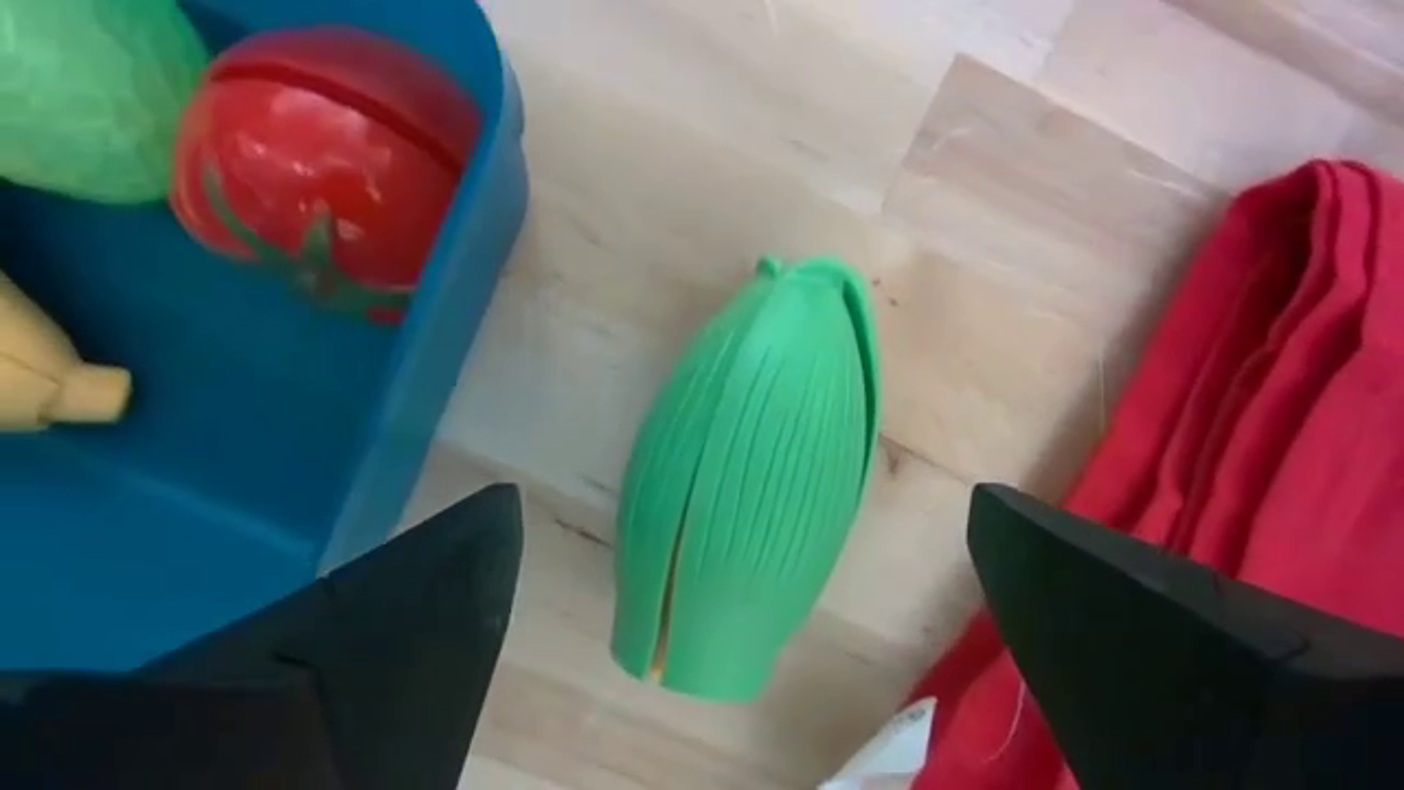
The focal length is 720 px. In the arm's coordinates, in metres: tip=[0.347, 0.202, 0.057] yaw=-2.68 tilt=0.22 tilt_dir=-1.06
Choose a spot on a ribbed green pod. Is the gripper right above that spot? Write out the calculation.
Ribbed green pod: pixel (746, 505)
Spot straight below the gripper: (751, 457)
Gap right in the image ≈ -0.001 m
Gap up in the image ≈ -0.011 m
Image right, in the arm's axes = (cos(yaw), sin(yaw)) = (cos(-2.68), sin(-2.68)) = (-0.895, -0.445)
Image up, in the arm's axes = (-sin(yaw), cos(yaw)) = (0.445, -0.895)
Move = gap right × image right + gap up × image up = -0.001 × (-0.895, -0.445) + (-0.011) × (0.445, -0.895) = (-0.004, 0.010) m
Target = tip + move = (0.347, 0.202) + (-0.004, 0.010) = (0.343, 0.212) m
Length of the move = √((-0.004)² + 0.010²) = 0.011 m
Lined up (within 0.02 m)? 0.011 < 0.02, so yes
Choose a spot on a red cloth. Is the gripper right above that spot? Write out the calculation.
Red cloth: pixel (1229, 418)
Spot straight below the gripper: (751, 457)
Gap right in the image ≈ 0.120 m
Gap up in the image ≈ 0.004 m
Image right, in the arm's axes = (cos(yaw), sin(yaw)) = (cos(-2.68), sin(-2.68)) = (-0.895, -0.445)
Image up, in the arm's axes = (-sin(yaw), cos(yaw)) = (0.445, -0.895)
Move = gap right × image right + gap up × image up = 0.120 × (-0.895, -0.445) + 0.004 × (0.445, -0.895) = (-0.106, -0.057) m
Target = tip + move = (0.347, 0.202) + (-0.106, -0.057) = (0.241, 0.145) m
Length of the move = √((-0.106)² + (-0.057)²) = 0.120 m
Lined up (within 0.02 m)? 0.120 ≥ 0.02, so no
